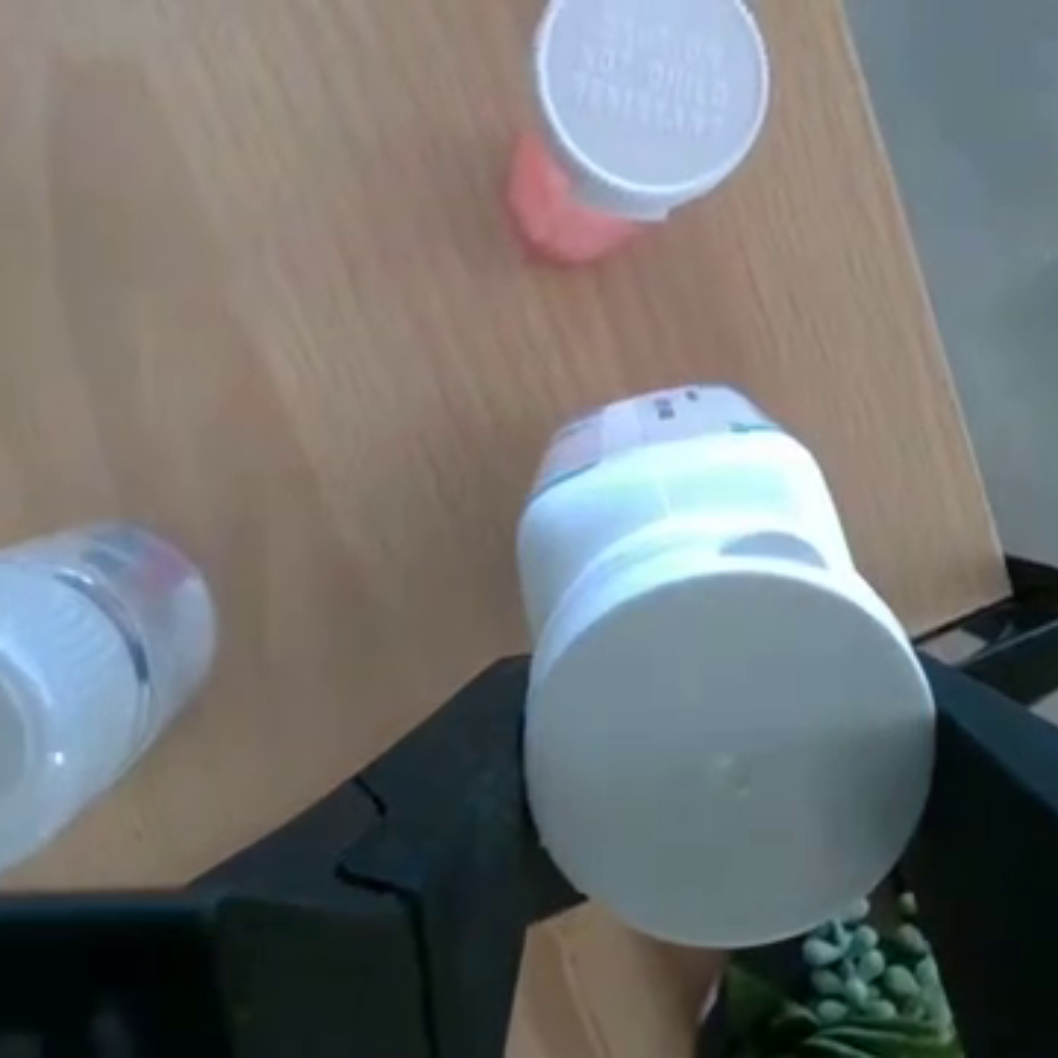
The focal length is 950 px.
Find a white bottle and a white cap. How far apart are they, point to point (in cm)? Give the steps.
White bottle: pixel (730, 709), depth: about 8.6 cm
White cap: pixel (650, 63), depth: about 10.1 cm
Gap across the image: about 6.7 cm
Depth gap = 10.1 - 8.6 = 1.5 cm
Distance = sqrt(gap across the image^2 + depth gap^2) = sqrt(6.7^2 + 1.5^2) = 6.9 cm
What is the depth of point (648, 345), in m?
0.168
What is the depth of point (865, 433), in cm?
17.8
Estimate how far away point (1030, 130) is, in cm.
121.0
